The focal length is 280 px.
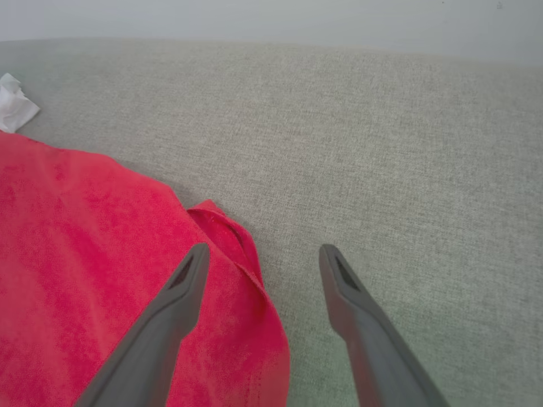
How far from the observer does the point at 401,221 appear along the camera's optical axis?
162 mm

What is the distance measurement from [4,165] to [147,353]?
0.735 ft

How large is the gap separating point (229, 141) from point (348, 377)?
0.525 ft

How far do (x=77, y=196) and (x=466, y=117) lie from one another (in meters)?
0.268

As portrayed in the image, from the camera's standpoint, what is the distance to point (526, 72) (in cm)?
21.8

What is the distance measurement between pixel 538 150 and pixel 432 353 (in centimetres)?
14.8

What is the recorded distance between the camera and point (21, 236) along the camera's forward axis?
0.570ft

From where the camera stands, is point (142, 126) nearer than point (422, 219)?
No

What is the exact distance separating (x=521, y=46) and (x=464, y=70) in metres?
0.230

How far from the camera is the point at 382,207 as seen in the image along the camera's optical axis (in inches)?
6.57

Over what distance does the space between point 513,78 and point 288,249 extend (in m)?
0.222

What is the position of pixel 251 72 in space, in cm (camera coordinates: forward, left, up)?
(24.5, 1.8, 11.6)

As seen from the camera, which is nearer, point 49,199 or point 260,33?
point 49,199

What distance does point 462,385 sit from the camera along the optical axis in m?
0.127

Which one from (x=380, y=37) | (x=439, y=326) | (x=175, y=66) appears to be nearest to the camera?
(x=439, y=326)

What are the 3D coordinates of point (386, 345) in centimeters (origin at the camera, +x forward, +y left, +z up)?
(6.9, -2.8, -3.4)

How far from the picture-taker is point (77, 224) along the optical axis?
0.560 ft

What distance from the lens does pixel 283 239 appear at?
16.3 centimetres

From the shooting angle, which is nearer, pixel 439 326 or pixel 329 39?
pixel 439 326

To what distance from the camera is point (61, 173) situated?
0.598ft

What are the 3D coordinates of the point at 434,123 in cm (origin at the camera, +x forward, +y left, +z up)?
(19.5, -11.2, 5.5)

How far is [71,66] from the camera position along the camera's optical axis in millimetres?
287

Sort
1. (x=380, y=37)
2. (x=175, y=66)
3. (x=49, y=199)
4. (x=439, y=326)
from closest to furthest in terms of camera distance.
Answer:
(x=439, y=326) → (x=49, y=199) → (x=175, y=66) → (x=380, y=37)
